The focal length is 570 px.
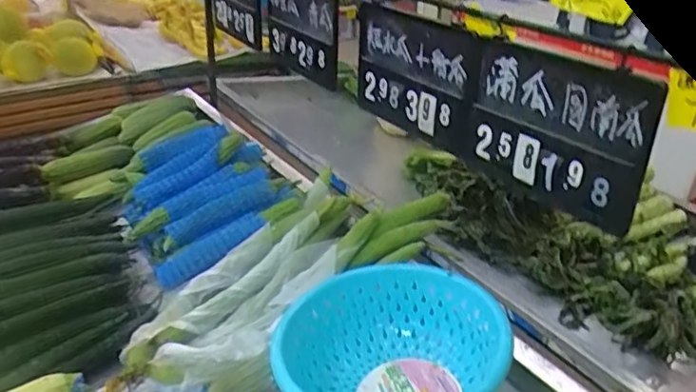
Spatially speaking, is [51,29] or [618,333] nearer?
[618,333]

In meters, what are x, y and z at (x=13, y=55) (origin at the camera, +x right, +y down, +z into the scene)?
(-1.225, -0.514, 2.103)

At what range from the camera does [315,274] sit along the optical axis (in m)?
1.06

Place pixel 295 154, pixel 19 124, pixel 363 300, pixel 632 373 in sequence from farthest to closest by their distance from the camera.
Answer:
pixel 19 124 > pixel 295 154 > pixel 632 373 > pixel 363 300

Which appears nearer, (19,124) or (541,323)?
(541,323)

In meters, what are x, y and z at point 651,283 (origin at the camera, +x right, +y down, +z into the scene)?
(0.612, 0.175, 1.156)

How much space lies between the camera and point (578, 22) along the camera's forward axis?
0.73 m

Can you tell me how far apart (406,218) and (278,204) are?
0.949ft

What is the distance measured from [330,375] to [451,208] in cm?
57.3

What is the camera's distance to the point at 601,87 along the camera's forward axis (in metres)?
0.75

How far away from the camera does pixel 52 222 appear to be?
1220mm

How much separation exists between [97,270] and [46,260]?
0.09 m

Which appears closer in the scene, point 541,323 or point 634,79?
point 634,79

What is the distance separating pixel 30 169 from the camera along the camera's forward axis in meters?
1.47

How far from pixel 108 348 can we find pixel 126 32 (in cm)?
201.5

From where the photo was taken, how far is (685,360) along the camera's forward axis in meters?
1.04

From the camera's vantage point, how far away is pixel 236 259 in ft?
3.67

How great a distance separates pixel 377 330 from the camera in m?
0.92

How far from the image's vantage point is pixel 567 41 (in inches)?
30.33

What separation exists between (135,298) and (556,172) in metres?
0.80

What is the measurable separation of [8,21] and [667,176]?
2.46m

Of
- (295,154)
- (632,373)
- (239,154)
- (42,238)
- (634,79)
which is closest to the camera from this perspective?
(634,79)

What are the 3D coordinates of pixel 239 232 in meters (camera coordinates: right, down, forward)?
(-0.220, 0.074, 1.159)
